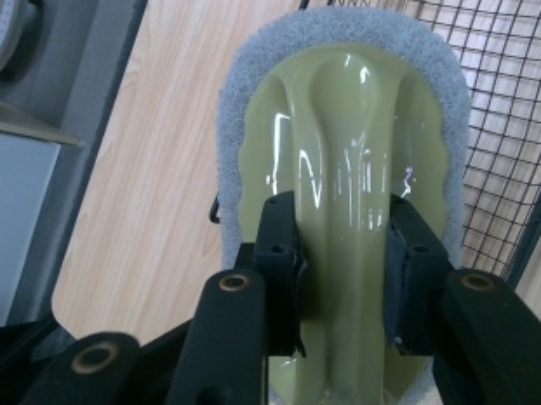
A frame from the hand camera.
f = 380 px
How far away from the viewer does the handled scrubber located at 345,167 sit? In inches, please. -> 3.3 in
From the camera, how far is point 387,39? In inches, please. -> 3.8 in
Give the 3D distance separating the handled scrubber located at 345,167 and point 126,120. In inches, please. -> 15.2 in
